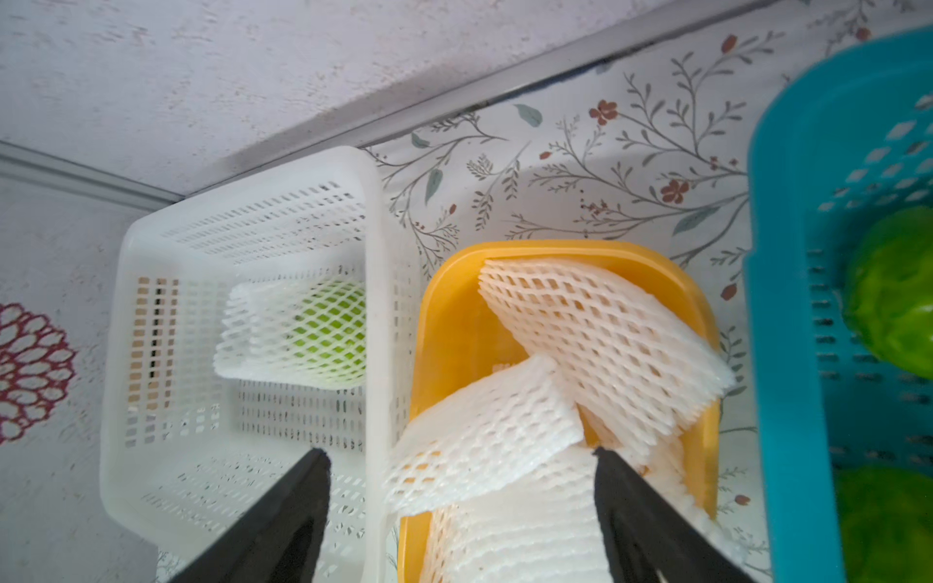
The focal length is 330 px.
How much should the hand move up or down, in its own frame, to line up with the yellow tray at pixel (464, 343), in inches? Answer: down: 2.5
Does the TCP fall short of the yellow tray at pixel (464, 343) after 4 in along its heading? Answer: yes
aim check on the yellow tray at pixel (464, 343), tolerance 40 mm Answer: no
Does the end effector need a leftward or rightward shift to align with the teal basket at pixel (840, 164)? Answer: right
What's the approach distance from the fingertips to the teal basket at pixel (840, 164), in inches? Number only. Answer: 3.4
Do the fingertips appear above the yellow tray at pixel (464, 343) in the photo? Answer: no
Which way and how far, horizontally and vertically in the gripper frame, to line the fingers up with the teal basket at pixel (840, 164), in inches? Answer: right: 6.4, up: 2.7
